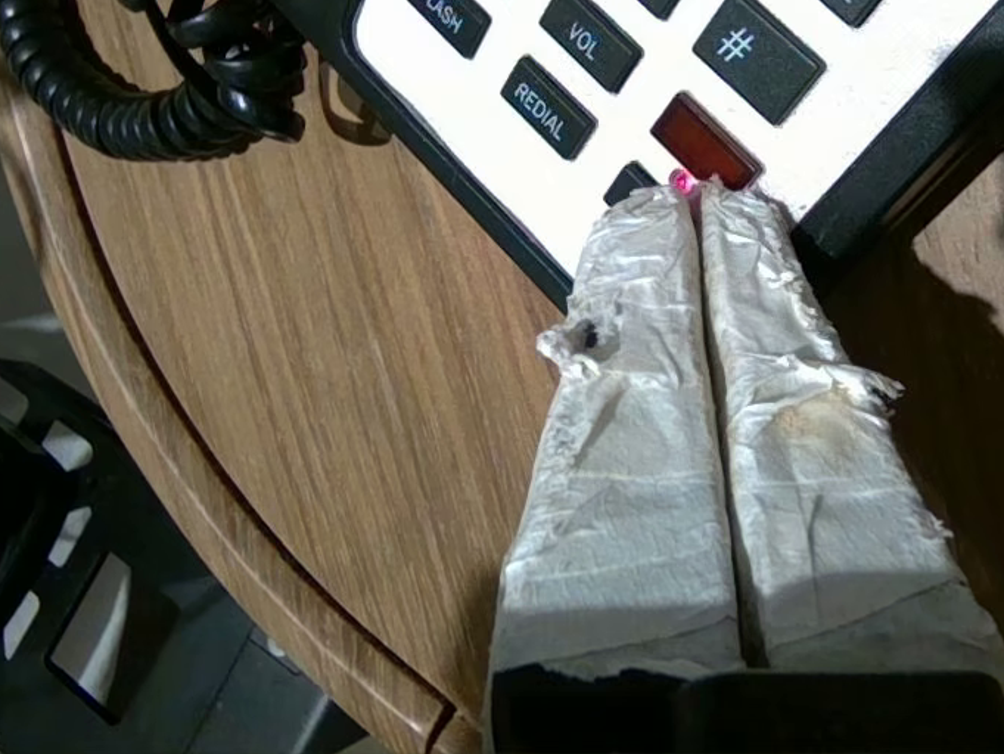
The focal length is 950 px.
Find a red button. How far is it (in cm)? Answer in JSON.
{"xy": [687, 133], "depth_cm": 12.1}
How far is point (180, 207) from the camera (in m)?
0.22
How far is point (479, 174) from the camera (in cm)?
14.3
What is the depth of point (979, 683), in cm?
6.8
